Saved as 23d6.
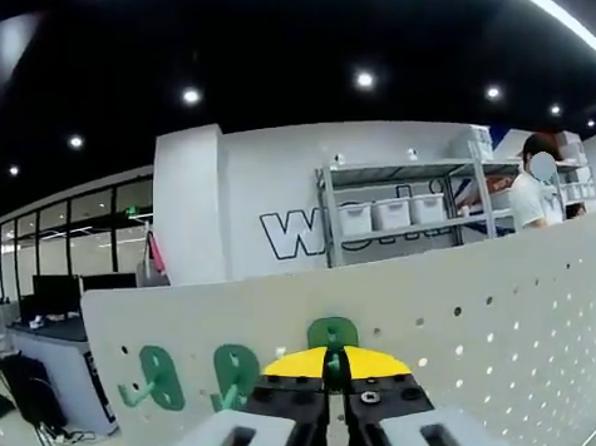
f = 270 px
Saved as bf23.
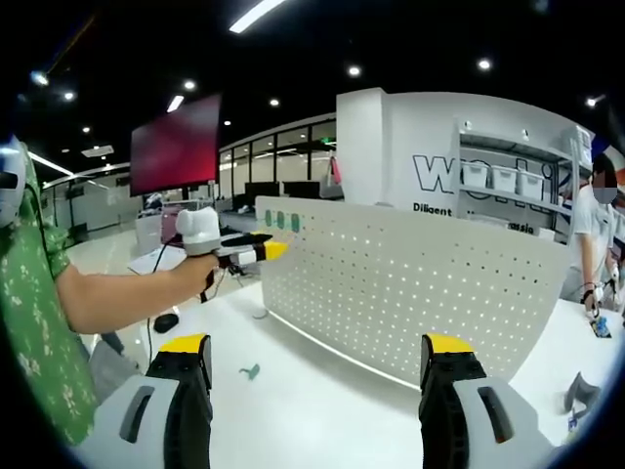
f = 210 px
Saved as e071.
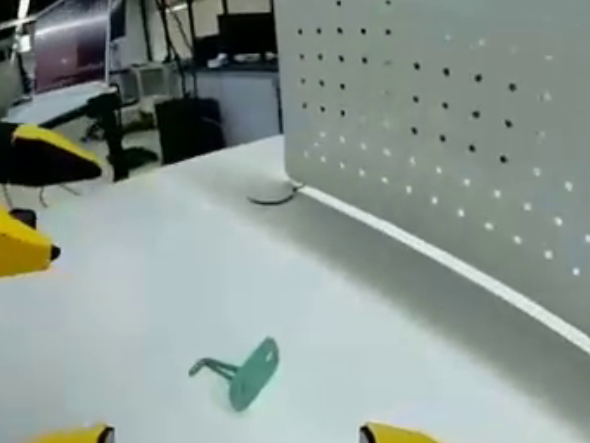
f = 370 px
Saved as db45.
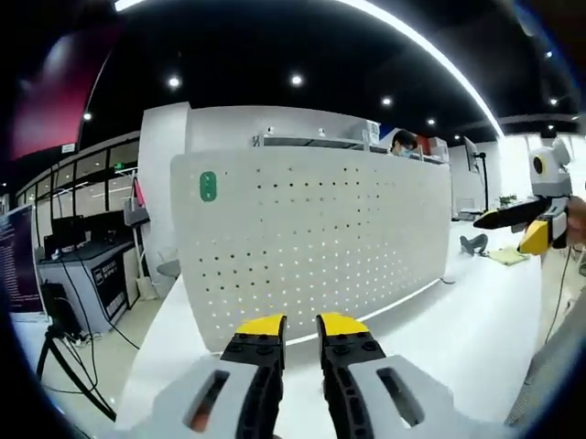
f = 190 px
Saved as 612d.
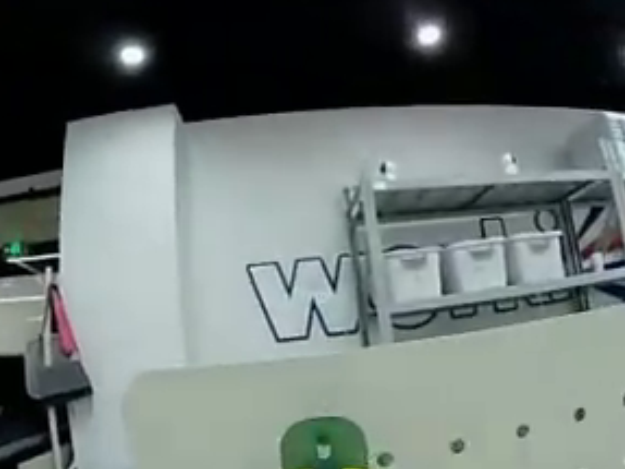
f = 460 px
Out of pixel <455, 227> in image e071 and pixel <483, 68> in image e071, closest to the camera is pixel <483, 68> in image e071.
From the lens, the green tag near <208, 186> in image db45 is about 0.26 metres away.
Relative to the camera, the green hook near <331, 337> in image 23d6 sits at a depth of 0.12 metres.
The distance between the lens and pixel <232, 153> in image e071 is 0.55 metres.
